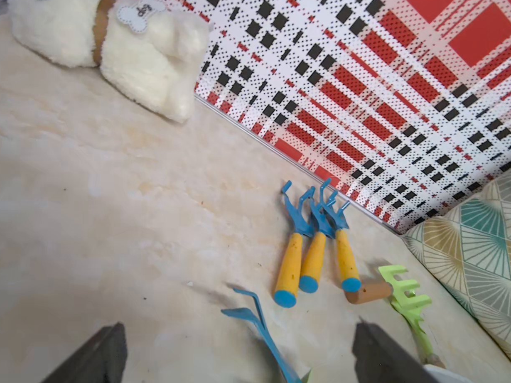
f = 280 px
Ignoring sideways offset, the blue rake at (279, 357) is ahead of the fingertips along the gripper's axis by 0.09 m.
